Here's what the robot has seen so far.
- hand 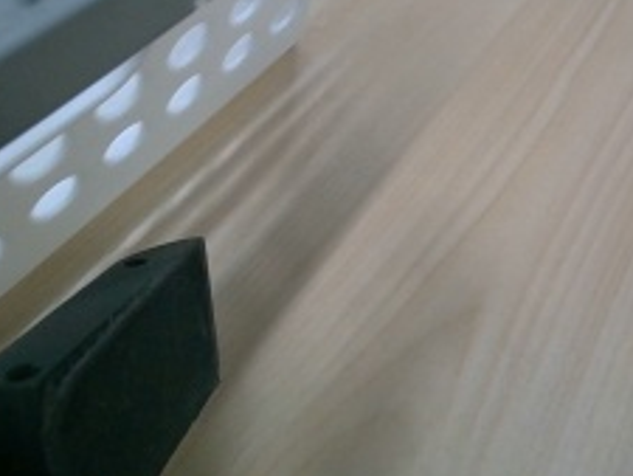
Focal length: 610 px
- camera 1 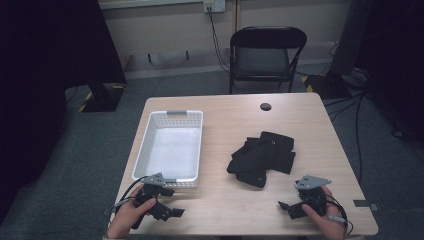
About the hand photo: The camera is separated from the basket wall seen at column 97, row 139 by 10.7 centimeters.
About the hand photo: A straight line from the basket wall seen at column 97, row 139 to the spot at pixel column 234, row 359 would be 5.0 centimeters long.
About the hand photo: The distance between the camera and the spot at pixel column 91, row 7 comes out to 5.6 centimeters.
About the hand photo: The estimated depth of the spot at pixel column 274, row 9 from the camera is 13.0 centimeters.
